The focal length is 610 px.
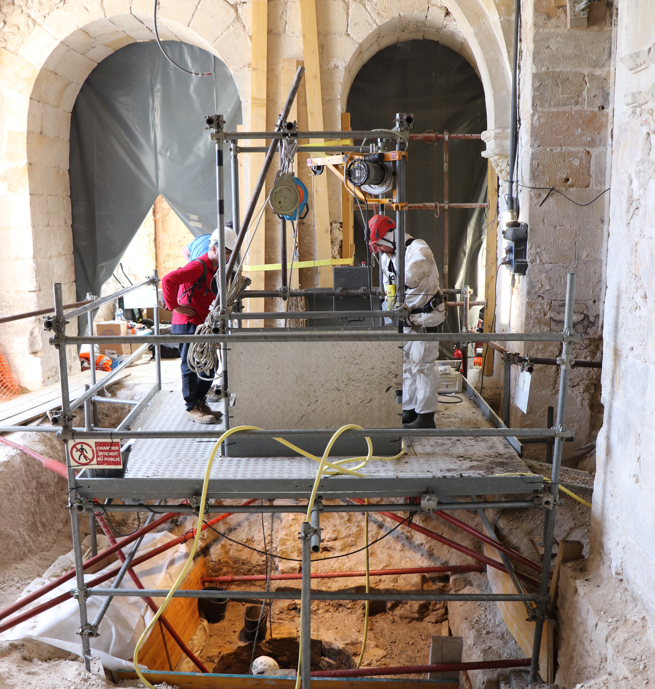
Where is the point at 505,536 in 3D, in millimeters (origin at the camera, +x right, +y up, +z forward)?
(1323, -1425, 4504)

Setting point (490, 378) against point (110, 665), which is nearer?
point (110, 665)

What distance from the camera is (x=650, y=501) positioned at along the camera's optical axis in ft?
8.71

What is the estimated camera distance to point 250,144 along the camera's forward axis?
23.8 ft

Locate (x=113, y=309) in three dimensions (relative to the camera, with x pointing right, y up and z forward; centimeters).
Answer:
(-360, 59, 1018)

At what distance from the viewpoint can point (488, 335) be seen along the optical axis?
118 inches

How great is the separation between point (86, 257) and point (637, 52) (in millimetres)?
7395

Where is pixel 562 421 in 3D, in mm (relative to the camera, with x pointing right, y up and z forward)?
(1254, -411, 3234)

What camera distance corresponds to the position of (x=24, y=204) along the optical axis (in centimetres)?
730

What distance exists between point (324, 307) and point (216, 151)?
259 centimetres

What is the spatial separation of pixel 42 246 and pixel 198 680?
5776 mm

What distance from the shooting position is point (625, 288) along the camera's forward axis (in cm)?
291

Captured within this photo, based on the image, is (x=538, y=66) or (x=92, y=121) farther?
(x=92, y=121)

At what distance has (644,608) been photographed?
2721 mm

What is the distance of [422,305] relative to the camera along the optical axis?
4887mm

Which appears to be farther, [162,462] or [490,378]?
[490,378]

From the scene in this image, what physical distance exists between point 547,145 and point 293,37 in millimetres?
3224

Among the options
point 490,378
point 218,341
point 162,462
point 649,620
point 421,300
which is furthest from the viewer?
point 490,378

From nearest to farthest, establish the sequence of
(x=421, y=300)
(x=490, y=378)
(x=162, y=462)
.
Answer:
1. (x=162, y=462)
2. (x=421, y=300)
3. (x=490, y=378)

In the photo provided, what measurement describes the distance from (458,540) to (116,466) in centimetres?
322

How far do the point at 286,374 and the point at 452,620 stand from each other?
2681mm

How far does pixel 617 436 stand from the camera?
9.87ft

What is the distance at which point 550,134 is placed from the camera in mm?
5160
